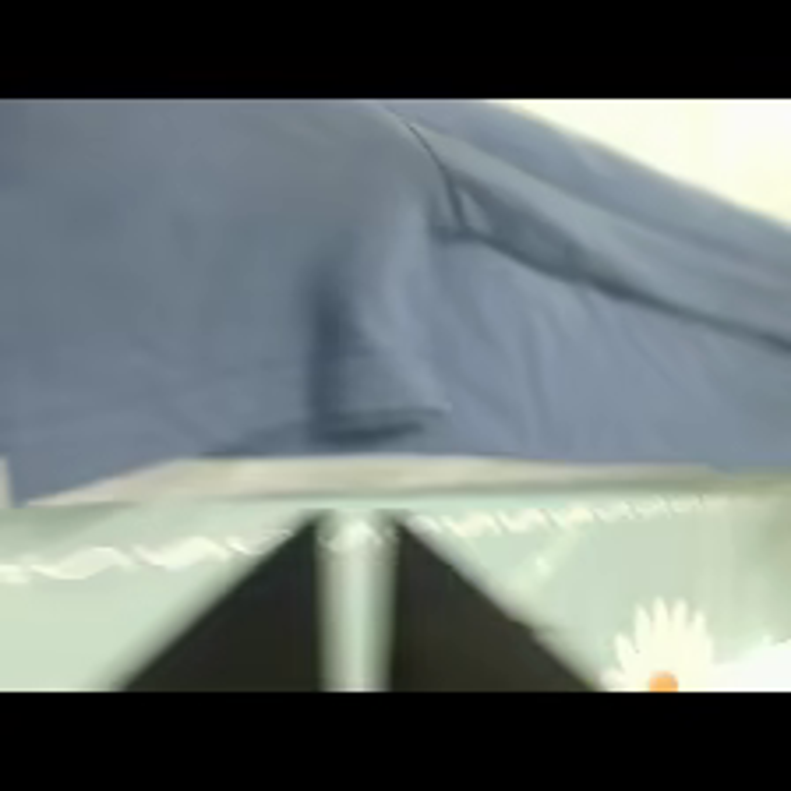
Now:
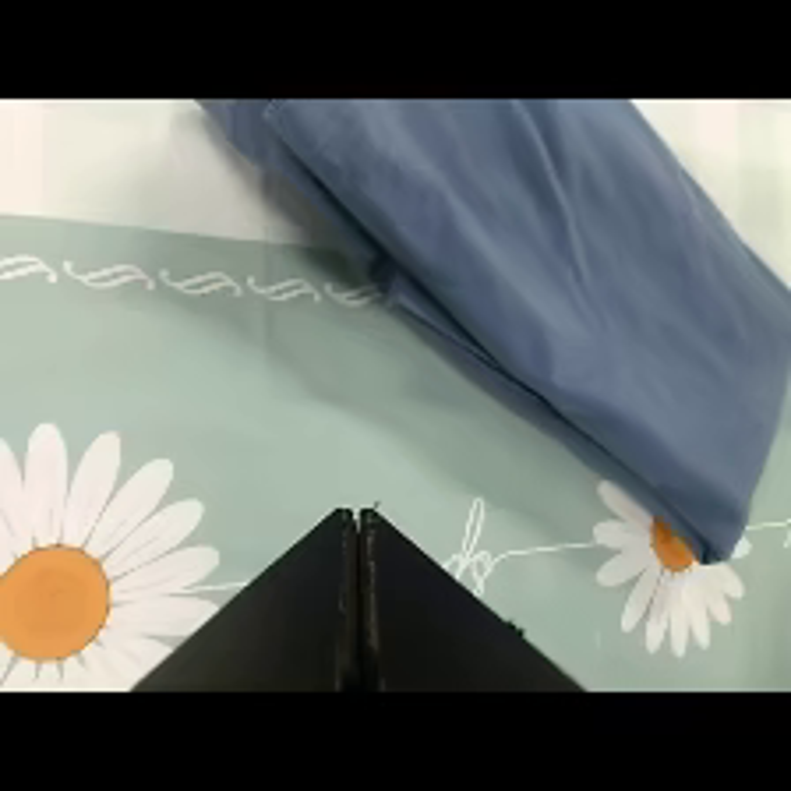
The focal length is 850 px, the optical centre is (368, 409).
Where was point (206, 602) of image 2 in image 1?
out of view
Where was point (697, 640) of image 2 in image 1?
out of view
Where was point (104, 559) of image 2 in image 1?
out of view
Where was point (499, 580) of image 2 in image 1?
out of view
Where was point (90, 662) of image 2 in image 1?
out of view
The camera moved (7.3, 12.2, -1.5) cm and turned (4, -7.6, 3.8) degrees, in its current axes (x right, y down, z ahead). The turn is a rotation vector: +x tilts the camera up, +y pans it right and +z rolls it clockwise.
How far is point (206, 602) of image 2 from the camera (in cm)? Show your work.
Match in image 1: out of view, so can't triangulate
Depth by eye ≈ 31.7 cm
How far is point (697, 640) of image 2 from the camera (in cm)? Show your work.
Match in image 1: out of view, so can't triangulate
Depth by eye ≈ 44.7 cm
